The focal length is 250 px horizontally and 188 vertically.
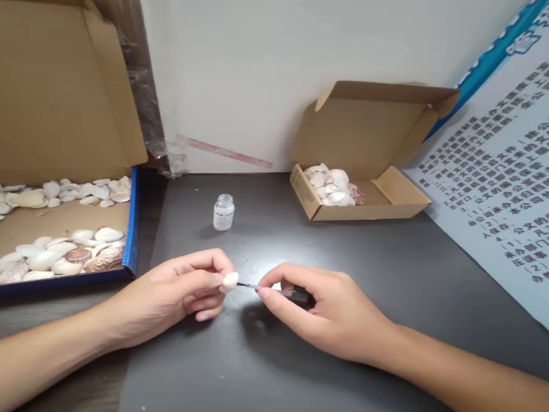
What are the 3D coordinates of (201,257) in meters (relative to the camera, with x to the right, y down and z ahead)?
(-0.064, 0.059, 0.206)

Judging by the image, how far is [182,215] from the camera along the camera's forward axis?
327mm

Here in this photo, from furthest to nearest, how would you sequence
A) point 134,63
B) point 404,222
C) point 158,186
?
point 404,222 > point 158,186 > point 134,63

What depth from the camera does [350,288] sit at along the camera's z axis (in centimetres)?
20.1

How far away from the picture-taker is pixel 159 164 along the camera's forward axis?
15.11 inches

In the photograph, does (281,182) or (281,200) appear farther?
(281,182)

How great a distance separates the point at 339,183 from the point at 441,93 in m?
0.188

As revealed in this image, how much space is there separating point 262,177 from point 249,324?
311 mm

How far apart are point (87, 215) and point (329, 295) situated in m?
0.313

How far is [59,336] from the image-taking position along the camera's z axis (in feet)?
0.469

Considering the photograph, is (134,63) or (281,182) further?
(281,182)

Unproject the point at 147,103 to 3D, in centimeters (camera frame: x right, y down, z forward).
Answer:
(-15.1, -16.0, 28.9)

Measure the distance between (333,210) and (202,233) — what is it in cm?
19.4

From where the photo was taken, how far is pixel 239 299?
0.245 metres

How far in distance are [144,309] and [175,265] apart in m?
0.050

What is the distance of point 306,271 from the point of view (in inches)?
8.01

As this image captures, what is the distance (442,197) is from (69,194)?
1.767ft

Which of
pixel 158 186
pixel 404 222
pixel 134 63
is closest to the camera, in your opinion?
pixel 134 63

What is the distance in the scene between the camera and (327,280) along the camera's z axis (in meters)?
0.198

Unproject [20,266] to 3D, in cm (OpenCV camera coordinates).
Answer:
(-26.1, 8.2, 21.8)

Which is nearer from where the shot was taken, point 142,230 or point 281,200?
point 142,230

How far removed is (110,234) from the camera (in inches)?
10.70

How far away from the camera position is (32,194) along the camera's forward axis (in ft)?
0.951
